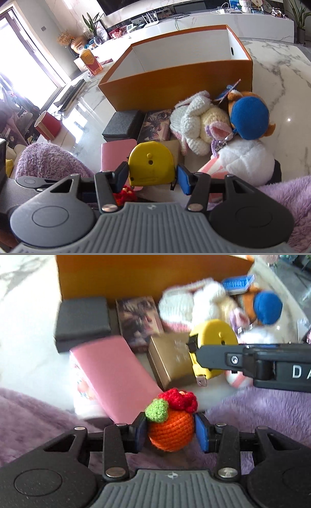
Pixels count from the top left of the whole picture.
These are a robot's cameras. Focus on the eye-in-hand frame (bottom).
Between the crocheted orange ball located at (170, 430) and the gold box located at (172, 361), the one that comes first in depth is the crocheted orange ball.
In camera coordinates, the pink pouch located at (118, 377) has a depth of 7.6 in.
The distance separating the gold box located at (172, 361) and pixel (72, 328) is roughly 5.0 in.
From the lens, pixel (207, 499) is about 1.9 in away.
For pixel (171, 296) versus pixel (297, 258), closer to the camera is pixel (171, 296).
A straight line from the crocheted orange ball located at (170, 430) to the pink pouch located at (118, 377) would be 3.5 in long.
